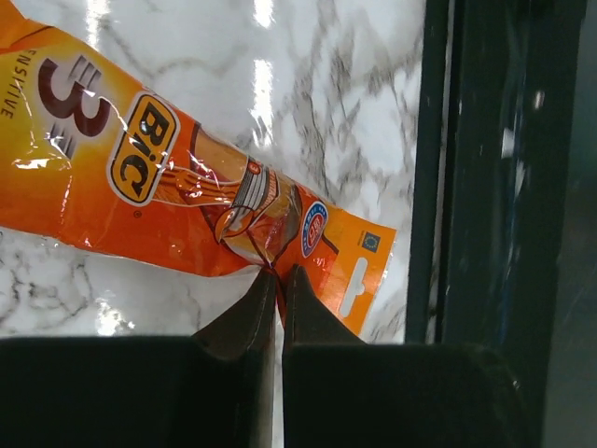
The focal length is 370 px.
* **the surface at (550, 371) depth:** 332 millimetres
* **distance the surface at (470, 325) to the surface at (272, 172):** 234 millimetres
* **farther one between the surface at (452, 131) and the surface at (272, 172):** The surface at (452, 131)
